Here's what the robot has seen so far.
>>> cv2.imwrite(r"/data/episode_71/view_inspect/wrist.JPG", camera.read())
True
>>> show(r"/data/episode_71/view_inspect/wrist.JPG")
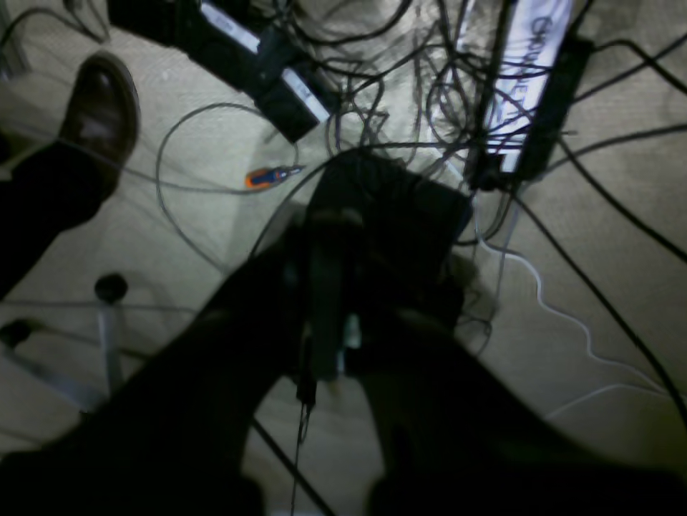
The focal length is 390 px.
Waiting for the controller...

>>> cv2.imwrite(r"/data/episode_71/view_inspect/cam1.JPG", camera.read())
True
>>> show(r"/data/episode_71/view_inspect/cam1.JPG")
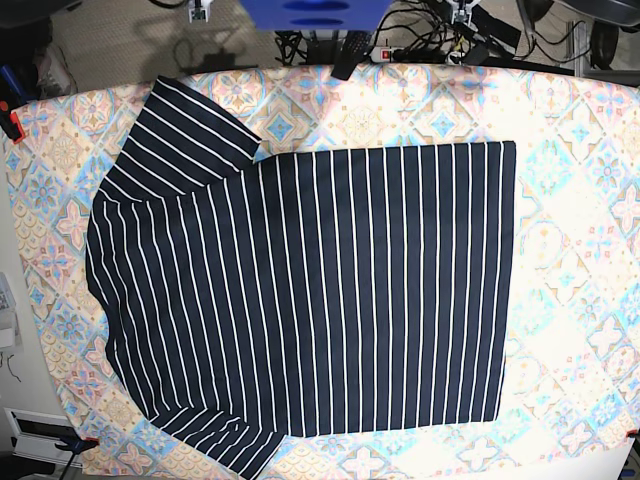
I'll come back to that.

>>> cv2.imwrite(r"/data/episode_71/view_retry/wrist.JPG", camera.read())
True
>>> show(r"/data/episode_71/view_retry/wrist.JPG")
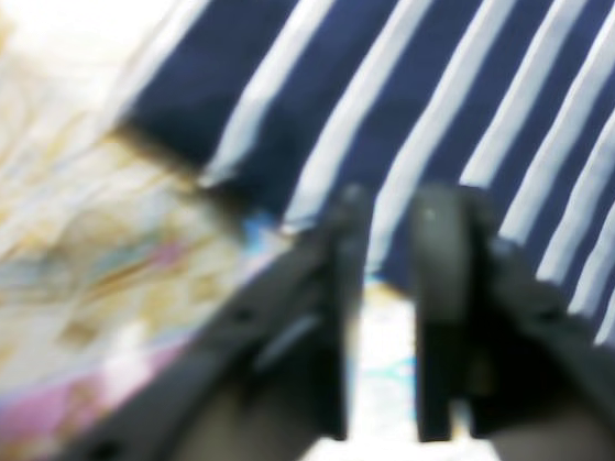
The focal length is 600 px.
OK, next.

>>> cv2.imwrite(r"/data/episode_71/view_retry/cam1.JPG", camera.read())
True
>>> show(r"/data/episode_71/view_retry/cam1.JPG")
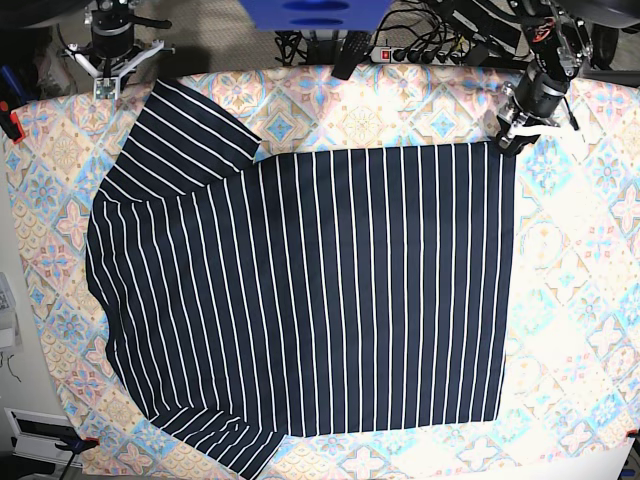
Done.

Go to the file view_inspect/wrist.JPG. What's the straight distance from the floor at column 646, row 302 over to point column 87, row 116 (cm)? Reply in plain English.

The real-world distance between the floor at column 646, row 302 and point column 87, row 116 is approximately 112.3 centimetres.

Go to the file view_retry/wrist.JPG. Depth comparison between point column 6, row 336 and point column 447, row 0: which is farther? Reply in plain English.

In terms of distance to the camera, between point column 6, row 336 and point column 447, row 0 the larger belongs to point column 447, row 0.

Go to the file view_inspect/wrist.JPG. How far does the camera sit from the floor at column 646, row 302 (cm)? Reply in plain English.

The estimated depth of the floor at column 646, row 302 from the camera is 82.0 centimetres.

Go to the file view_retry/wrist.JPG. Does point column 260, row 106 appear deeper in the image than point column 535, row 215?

Nope.

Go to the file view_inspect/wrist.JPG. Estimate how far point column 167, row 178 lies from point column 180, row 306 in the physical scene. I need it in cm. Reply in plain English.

Measured point to point, point column 180, row 306 and point column 167, row 178 are 36.4 centimetres apart.

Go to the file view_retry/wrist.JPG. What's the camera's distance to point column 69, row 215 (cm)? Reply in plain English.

Along the camera's viewing axis, point column 69, row 215 is 15.4 centimetres out.

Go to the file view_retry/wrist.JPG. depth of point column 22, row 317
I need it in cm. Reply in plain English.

Relative to the camera, point column 22, row 317 sits at a depth of 15.1 centimetres.

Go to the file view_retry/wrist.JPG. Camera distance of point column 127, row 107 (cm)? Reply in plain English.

Point column 127, row 107 has a depth from the camera of 15.6 centimetres.

